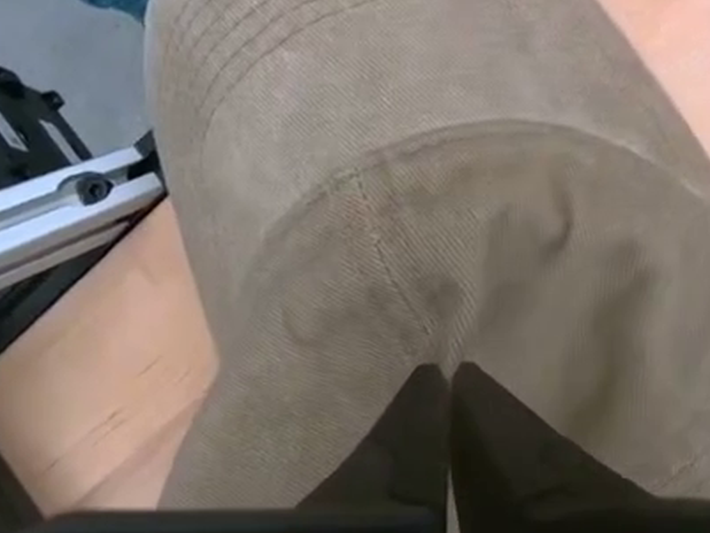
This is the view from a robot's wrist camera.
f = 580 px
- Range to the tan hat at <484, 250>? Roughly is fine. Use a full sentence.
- Seen from the camera, the tan hat at <484, 250> lies at a depth of 12 cm.
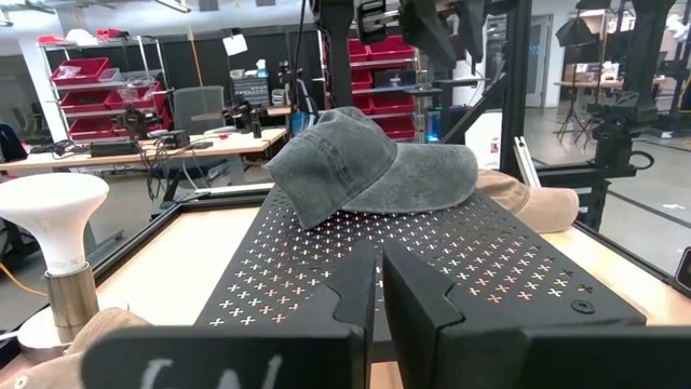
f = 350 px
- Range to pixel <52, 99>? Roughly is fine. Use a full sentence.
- Seen from the camera, pixel <52, 99> lies at a depth of 463 cm.
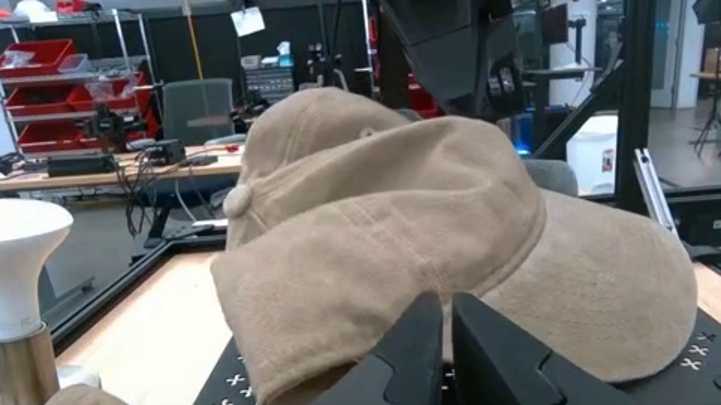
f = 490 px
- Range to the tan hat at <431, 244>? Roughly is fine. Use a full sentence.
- Seen from the camera, the tan hat at <431, 244> lies at a depth of 15 cm.
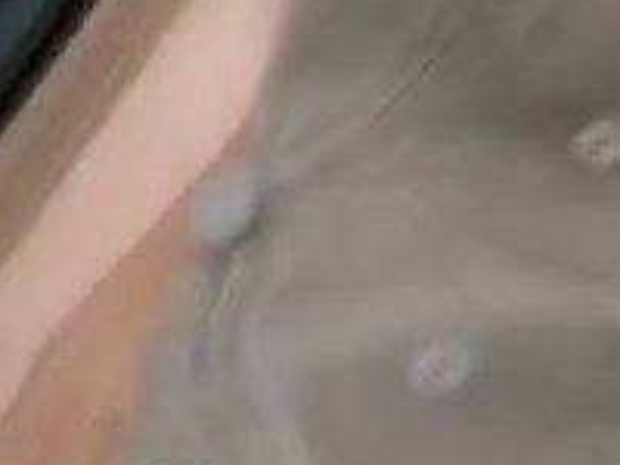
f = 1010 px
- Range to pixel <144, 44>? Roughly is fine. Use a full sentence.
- Seen from the camera, pixel <144, 44> lies at a depth of 22 cm.
